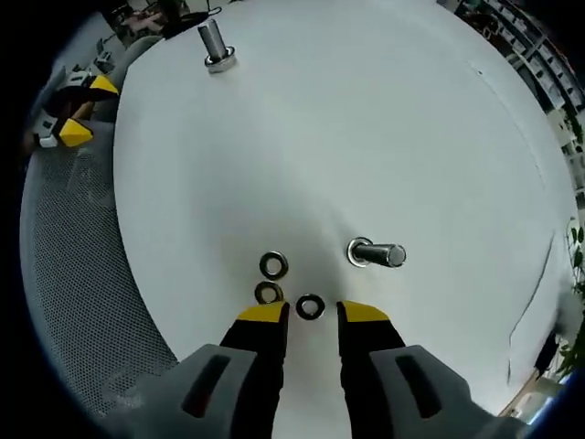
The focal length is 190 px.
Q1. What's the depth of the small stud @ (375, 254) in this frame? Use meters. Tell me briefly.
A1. The estimated depth of the small stud @ (375, 254) from the camera is 0.084 meters.

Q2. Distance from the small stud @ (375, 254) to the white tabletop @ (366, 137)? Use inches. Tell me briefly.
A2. From the white tabletop @ (366, 137) to the small stud @ (375, 254) it is 3.9 inches.

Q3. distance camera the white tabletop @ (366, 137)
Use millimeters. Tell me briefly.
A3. The white tabletop @ (366, 137) appears at a camera distance of 139 millimeters.

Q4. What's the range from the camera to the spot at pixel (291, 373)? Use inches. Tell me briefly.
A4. The depth of the spot at pixel (291, 373) is 4.6 inches.

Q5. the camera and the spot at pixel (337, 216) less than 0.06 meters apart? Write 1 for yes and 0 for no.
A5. 0

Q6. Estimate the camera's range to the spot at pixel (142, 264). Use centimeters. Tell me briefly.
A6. Relative to the camera, the spot at pixel (142, 264) sits at a depth of 13.0 centimeters.

